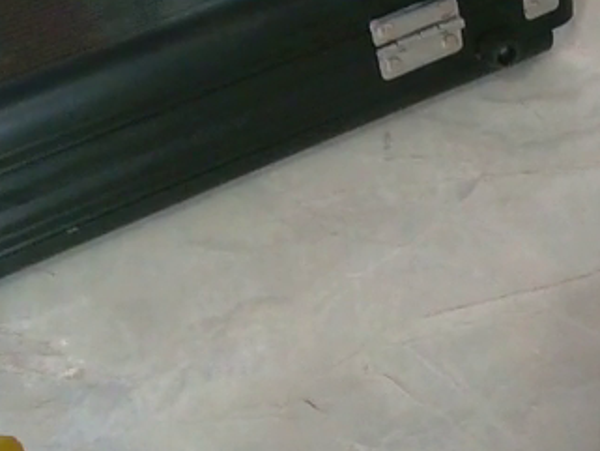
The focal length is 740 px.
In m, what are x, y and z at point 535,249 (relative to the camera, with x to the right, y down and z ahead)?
(0.072, 0.007, 0.218)

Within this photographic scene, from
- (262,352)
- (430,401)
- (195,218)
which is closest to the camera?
(430,401)

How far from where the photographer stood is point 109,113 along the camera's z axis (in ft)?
0.798

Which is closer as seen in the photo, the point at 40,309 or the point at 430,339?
the point at 430,339

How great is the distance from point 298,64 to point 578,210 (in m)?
0.105

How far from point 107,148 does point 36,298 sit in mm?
60

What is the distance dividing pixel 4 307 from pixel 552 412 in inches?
7.48

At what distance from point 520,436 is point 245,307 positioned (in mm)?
96

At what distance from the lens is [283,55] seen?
0.810ft

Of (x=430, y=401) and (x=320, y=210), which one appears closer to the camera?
(x=430, y=401)

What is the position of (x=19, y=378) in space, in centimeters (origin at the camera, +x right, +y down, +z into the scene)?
(-8.8, 4.8, 24.5)

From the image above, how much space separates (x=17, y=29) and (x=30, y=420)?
129 millimetres

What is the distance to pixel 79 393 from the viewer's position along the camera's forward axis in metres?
0.233

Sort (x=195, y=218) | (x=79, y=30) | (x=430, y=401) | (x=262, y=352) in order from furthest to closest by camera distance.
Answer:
(x=195, y=218) > (x=79, y=30) > (x=262, y=352) > (x=430, y=401)

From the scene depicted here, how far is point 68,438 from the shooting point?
0.732 ft

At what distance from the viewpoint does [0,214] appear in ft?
0.842

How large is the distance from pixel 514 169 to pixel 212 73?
0.349 feet

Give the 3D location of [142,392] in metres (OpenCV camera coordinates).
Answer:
(-0.046, 0.049, 0.226)

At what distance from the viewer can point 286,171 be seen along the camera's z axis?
278 millimetres

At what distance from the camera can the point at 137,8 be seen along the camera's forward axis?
24.8 centimetres

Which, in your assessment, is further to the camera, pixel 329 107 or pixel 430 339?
pixel 329 107

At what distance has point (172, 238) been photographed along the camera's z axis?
0.270m

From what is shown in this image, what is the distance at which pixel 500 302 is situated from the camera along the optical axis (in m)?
0.210
